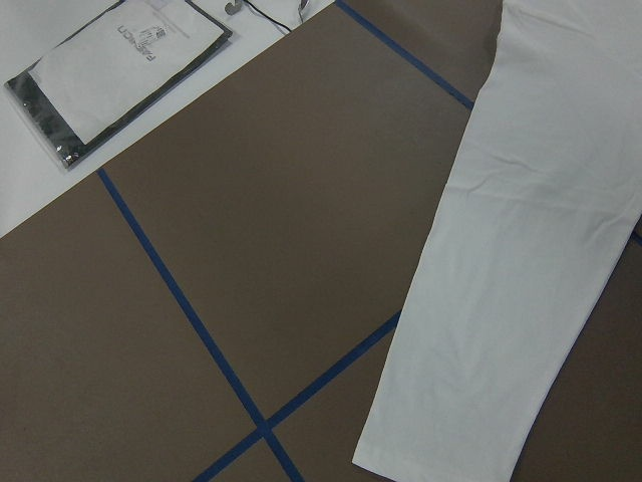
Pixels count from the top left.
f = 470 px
Question: Check whether the distance from the camera to the spot at pixel column 450, row 16 is below 30 cm. Answer yes or no.
Answer: no

Question: Does the spot at pixel column 449, row 324 or the spot at pixel column 163, row 101 sit farther from the camera?
Answer: spot at pixel column 163, row 101

Question: depth of the spot at pixel column 240, row 56
(Unit: centimeters) Just the number.
Answer: 79.1

Question: Give me the direct distance from the spot at pixel column 240, row 56 to the spot at pixel column 467, row 212. (Unit: centimeters) Just the number.
Answer: 50.2

